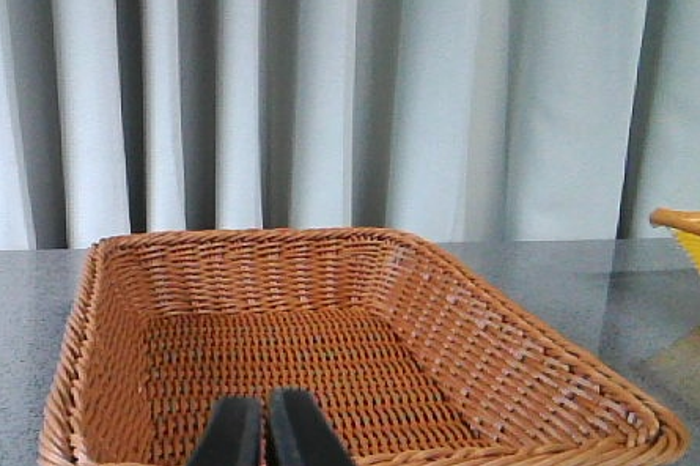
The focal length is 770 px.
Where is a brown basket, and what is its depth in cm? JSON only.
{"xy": [490, 427], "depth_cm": 39.2}
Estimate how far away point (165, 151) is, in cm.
74.0
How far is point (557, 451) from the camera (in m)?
0.273
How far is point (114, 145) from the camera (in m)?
0.738
